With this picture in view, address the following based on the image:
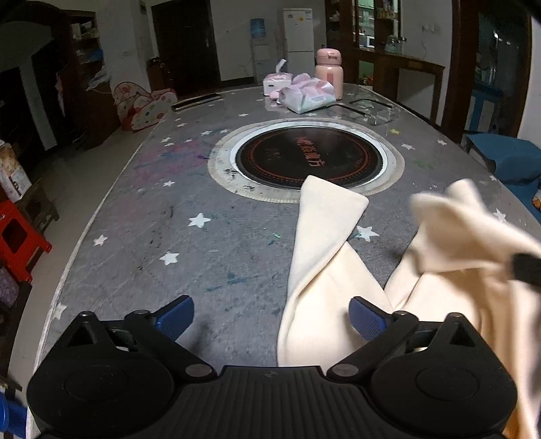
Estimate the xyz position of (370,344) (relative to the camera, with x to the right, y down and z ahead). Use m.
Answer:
(0.032, 0.035, 0.073)

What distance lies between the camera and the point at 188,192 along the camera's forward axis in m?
0.319

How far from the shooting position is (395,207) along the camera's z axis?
0.876ft

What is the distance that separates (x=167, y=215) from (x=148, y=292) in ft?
0.366

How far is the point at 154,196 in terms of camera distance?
0.325 metres

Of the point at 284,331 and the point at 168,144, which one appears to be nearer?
the point at 284,331

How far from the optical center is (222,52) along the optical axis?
350.3 cm

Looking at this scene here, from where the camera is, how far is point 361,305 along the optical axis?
4.92 inches

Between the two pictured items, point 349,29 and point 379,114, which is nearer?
point 379,114

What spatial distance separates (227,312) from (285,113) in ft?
1.596

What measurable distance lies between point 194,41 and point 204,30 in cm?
26.2

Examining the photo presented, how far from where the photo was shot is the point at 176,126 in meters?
0.551

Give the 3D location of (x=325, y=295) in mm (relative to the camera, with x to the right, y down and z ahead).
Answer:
(41, 45, 187)

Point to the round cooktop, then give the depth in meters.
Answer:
[307, 162], 0.358 meters

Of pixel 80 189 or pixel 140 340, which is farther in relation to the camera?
pixel 80 189

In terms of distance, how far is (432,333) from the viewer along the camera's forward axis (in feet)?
0.264

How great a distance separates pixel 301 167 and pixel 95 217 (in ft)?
1.035

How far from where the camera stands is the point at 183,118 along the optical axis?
1.956ft

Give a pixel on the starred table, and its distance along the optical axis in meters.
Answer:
[142,216], 0.293 meters
